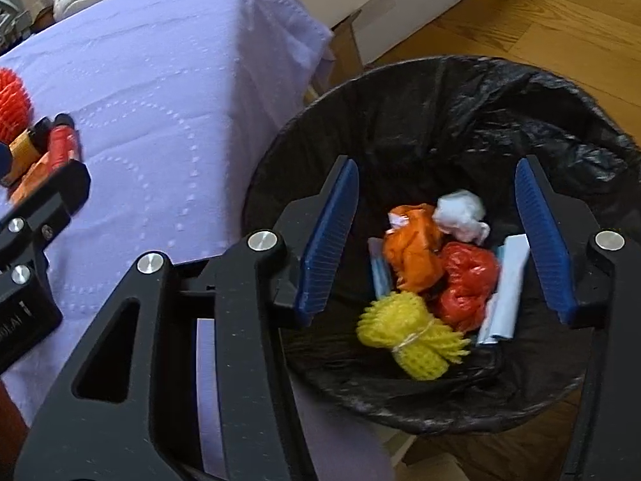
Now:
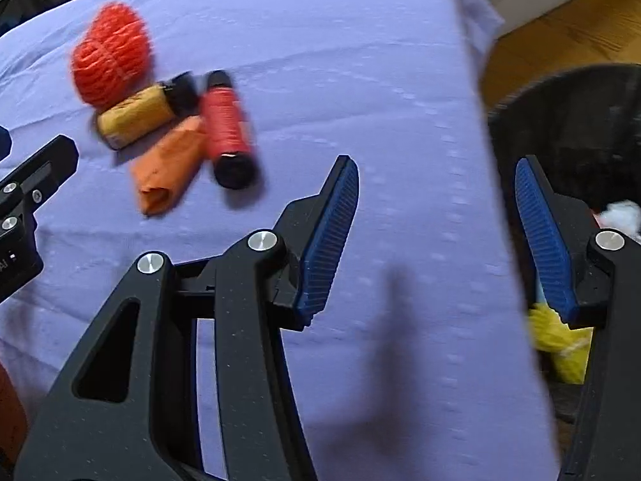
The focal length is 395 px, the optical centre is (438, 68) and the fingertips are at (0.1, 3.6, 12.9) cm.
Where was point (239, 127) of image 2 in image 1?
[68, 155]
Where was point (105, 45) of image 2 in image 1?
out of view
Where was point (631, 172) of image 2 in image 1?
[460, 162]
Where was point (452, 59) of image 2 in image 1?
[216, 79]
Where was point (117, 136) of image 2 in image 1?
[7, 176]
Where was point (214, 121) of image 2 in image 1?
[53, 152]
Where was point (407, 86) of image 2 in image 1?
[177, 108]
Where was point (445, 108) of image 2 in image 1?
[197, 122]
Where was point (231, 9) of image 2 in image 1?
[85, 61]
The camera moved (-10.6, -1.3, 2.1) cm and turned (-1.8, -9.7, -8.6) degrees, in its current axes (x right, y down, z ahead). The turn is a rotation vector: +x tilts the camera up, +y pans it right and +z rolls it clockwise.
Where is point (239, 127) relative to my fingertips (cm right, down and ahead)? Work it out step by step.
Same point in image 1: (68, 155)
Lens distortion: too large to triangulate
Depth ≈ 17.0 cm
Right of the camera ≈ -9.5 cm
Down from the camera ≈ 2.8 cm
From the fingertips = (right, down, depth) - fingertips = (-9.5, 2.8, 17.0) - (0.1, 3.6, 12.9) = (-9.6, -0.8, 4.1) cm
Between the fingers? no
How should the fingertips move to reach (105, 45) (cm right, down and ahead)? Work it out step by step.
Same point in image 1: out of view, so can't triangulate
Depth ≈ 19.3 cm
Right of the camera ≈ -22.3 cm
Down from the camera ≈ -1.5 cm
From the fingertips = (right, down, depth) - fingertips = (-22.3, -1.5, 19.3) - (0.1, 3.6, 12.9) = (-22.4, -5.1, 6.4) cm
Between the fingers? no
